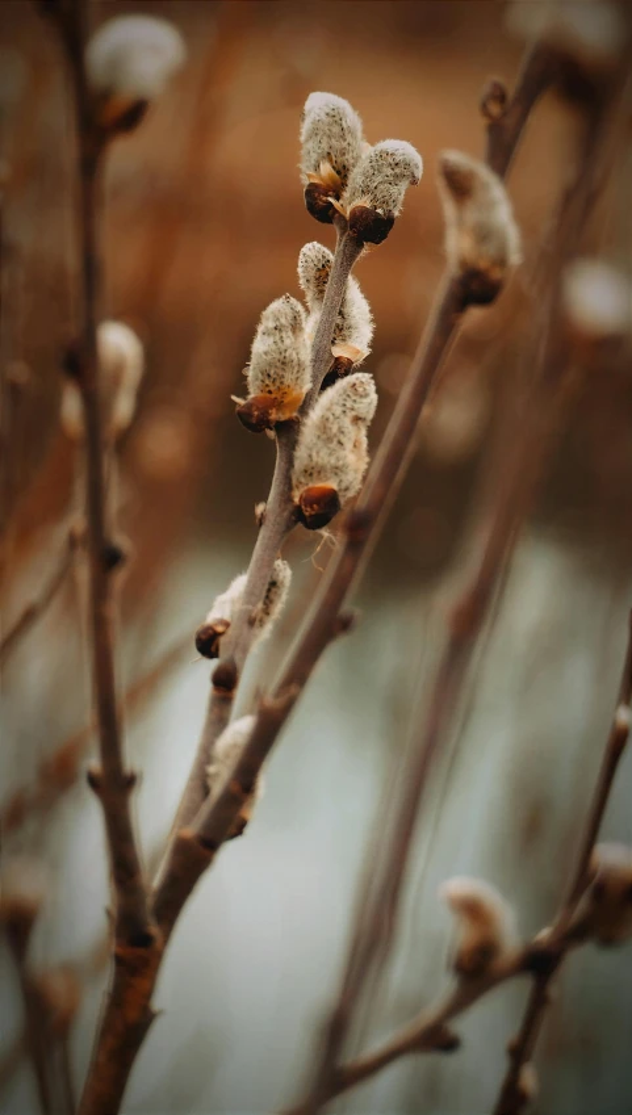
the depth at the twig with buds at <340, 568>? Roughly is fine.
19 cm
